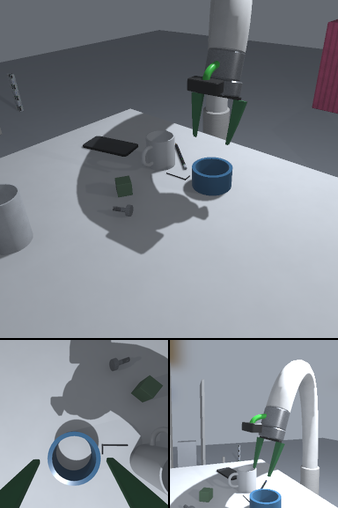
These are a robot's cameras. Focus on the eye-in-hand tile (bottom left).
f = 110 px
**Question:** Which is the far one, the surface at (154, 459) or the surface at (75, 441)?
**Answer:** The surface at (75, 441)

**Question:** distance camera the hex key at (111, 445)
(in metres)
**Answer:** Approximately 0.237 metres

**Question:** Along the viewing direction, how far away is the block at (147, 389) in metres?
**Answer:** Approximately 0.221 metres

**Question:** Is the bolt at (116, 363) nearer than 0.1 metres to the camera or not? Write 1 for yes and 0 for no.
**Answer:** 0

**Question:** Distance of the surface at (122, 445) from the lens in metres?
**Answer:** Approximately 0.240 metres

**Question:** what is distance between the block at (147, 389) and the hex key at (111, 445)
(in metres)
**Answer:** Approximately 0.131 metres

